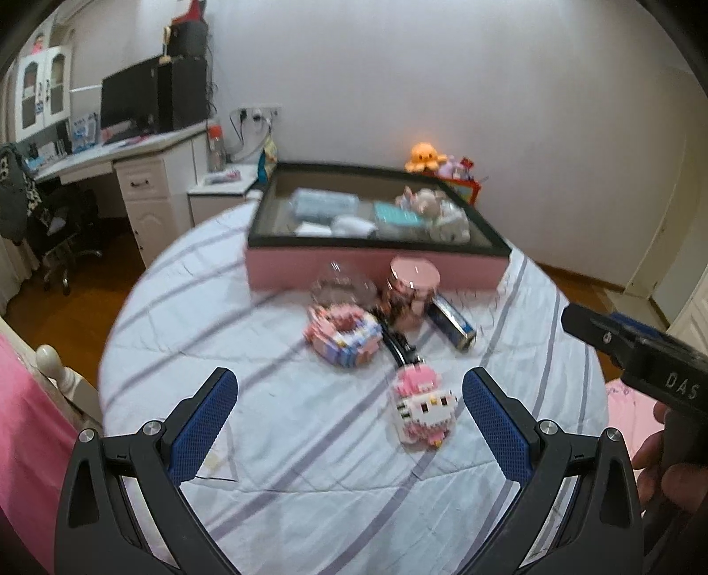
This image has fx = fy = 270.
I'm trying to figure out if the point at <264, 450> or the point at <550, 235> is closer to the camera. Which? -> point at <264, 450>
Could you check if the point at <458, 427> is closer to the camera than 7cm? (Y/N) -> N
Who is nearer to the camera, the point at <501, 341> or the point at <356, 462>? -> point at <356, 462>
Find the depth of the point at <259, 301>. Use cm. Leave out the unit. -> 24
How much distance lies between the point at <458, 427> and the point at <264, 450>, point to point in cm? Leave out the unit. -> 13
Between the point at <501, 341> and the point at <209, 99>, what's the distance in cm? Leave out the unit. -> 162
